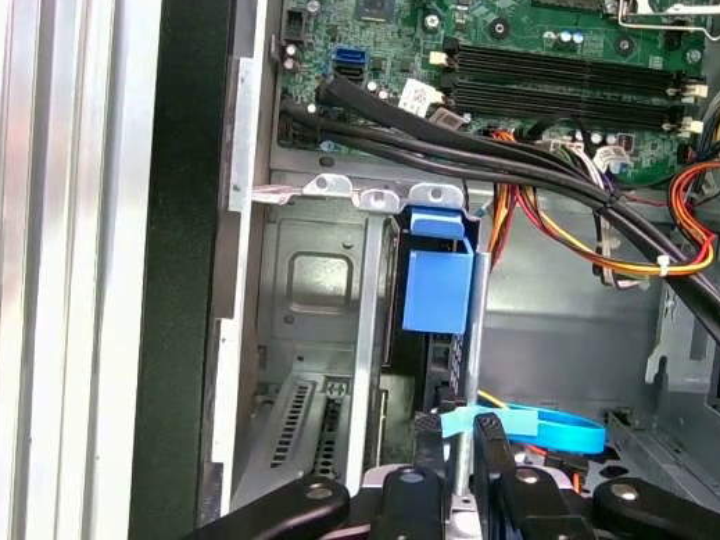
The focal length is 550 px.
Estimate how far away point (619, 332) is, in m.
0.353
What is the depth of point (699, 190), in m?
0.322
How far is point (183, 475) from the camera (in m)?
0.158
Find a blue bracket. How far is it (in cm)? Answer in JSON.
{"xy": [440, 276], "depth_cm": 17.8}
